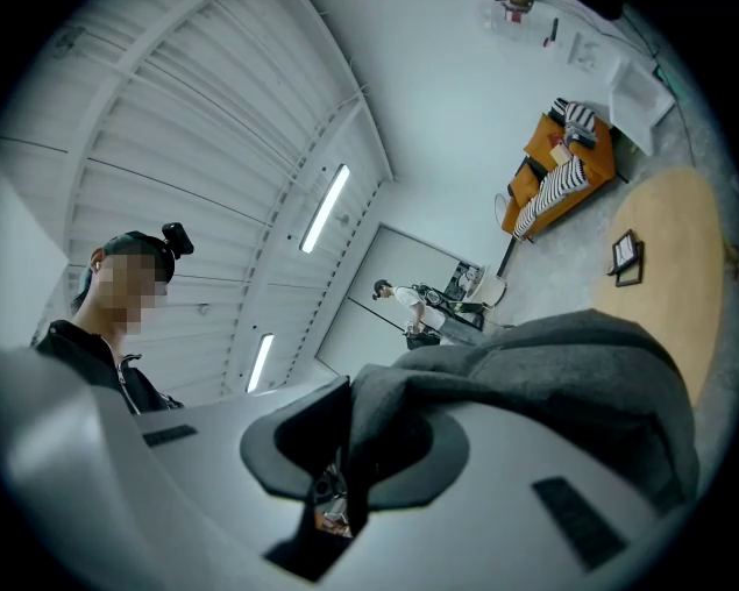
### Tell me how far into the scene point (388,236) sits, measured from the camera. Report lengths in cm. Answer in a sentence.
Seen from the camera, point (388,236) lies at a depth of 347.5 cm.

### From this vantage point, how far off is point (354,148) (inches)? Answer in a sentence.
Point (354,148) sits 82.5 in from the camera.

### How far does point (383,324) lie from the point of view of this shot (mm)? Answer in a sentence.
Seen from the camera, point (383,324) lies at a depth of 3499 mm.

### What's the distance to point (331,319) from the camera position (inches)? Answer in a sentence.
Measured from the camera, point (331,319) is 144.4 in away.

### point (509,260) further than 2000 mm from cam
yes

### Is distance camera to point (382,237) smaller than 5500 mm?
yes

